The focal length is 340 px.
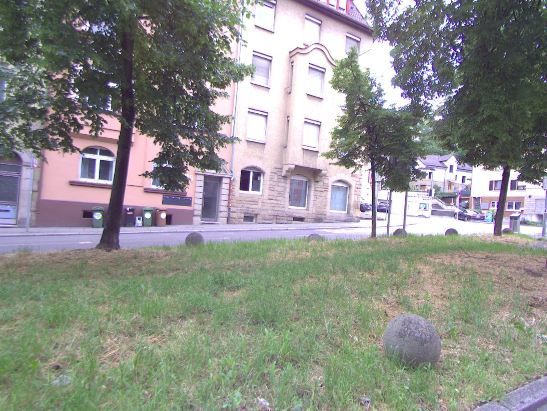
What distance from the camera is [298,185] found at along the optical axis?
22324 millimetres

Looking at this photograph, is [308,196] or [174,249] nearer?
[174,249]

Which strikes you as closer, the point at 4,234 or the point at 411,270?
the point at 411,270

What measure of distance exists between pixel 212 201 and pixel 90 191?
650cm

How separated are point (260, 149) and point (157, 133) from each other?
13.9 metres

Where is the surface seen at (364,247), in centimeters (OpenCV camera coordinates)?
(231, 102, 848)

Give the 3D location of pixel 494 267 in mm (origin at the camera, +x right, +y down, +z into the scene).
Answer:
(4294, 1154, 6543)

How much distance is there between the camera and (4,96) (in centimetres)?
542

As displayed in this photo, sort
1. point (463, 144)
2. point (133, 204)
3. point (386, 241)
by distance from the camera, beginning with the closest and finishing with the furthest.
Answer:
point (463, 144)
point (386, 241)
point (133, 204)

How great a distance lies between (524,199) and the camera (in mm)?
45537

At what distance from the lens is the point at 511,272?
20.7 feet

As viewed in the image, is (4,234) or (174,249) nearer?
(174,249)

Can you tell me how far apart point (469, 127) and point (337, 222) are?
45.5 feet

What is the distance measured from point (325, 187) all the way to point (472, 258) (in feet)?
50.0

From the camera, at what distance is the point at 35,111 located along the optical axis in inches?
200

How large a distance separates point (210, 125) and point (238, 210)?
12.1 meters

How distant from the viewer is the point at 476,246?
353 inches

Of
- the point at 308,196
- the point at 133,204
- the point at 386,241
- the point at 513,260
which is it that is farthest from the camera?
the point at 308,196

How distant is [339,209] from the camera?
23.6 meters

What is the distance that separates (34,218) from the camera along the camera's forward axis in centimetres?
1457

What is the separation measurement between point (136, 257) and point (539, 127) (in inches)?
584

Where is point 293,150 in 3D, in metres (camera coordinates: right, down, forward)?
(1.21, -3.16, 20.28)

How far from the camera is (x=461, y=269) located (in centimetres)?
638
